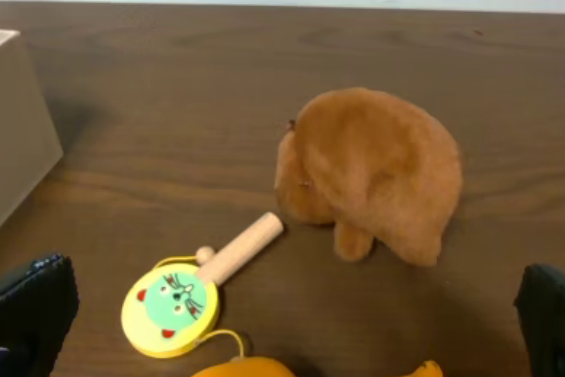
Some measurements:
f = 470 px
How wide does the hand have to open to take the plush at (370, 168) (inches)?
4.2 in.
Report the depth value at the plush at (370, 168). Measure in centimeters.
24.5 cm.
